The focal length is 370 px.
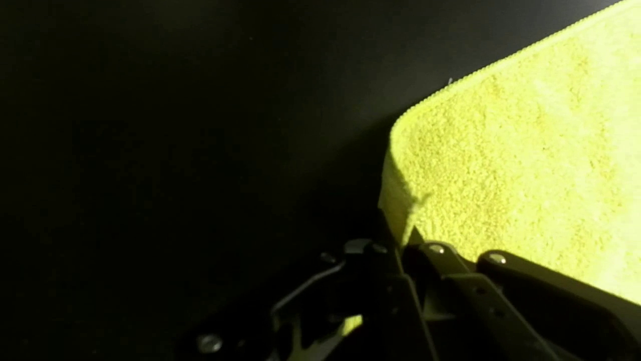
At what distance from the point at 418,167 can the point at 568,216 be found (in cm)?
8.6

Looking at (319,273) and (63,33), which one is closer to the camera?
(319,273)

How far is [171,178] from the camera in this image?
0.535ft

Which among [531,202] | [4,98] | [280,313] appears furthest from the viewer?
[531,202]

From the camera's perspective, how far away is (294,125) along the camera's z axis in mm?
172

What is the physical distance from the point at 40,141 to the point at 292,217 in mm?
111

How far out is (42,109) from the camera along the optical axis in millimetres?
155

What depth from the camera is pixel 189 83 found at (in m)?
0.165

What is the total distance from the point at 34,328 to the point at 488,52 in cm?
24.5

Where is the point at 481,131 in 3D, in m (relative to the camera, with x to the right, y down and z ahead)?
(0.080, -0.026, 0.185)

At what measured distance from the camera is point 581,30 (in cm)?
19.7

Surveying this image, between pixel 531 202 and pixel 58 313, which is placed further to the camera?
pixel 531 202

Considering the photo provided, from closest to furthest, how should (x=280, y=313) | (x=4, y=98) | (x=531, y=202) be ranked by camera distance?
(x=280, y=313), (x=4, y=98), (x=531, y=202)

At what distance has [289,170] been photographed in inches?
6.76

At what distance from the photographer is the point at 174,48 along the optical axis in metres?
0.164

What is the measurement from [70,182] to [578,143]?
0.246 meters

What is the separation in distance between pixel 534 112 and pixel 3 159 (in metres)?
0.246

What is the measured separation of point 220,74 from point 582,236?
0.201 metres

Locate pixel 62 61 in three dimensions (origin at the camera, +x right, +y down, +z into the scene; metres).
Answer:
(-0.110, -0.052, 0.157)

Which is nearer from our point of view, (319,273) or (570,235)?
(319,273)

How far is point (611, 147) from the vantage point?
197 mm

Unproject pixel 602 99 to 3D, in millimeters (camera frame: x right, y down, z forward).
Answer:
(150, -45, 197)

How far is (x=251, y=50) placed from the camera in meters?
0.169
